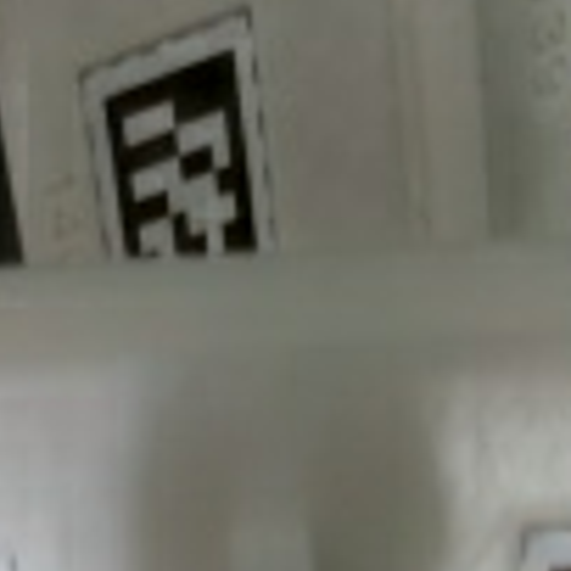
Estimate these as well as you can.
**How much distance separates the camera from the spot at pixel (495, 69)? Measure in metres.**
Around 0.13 metres.

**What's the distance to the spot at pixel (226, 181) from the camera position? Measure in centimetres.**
Around 13 centimetres.

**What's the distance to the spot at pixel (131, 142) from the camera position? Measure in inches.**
Around 5 inches.

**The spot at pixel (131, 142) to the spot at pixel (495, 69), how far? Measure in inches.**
Around 2 inches.

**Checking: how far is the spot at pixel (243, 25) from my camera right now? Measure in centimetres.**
Around 13 centimetres.

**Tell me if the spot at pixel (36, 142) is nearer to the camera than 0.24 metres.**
Yes.

